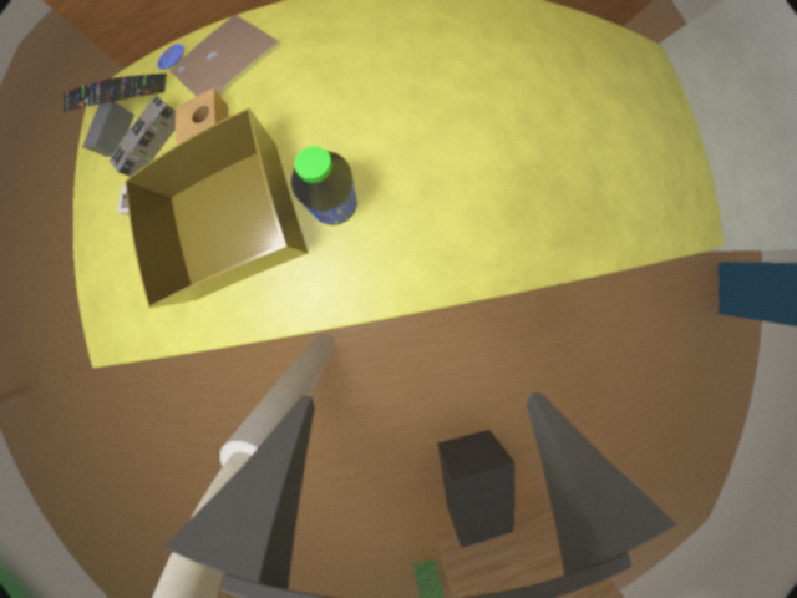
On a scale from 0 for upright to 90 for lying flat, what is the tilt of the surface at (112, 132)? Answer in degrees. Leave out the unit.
0

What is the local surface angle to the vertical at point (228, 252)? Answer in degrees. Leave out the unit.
90

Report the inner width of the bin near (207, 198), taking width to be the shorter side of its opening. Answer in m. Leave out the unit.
0.16

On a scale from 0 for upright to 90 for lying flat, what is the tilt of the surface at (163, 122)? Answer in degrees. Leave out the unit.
0

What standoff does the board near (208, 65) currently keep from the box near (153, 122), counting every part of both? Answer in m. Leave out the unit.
0.04

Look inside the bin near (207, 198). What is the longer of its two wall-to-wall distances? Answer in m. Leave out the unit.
0.18

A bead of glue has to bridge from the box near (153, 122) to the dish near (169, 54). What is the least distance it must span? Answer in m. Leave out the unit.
0.11

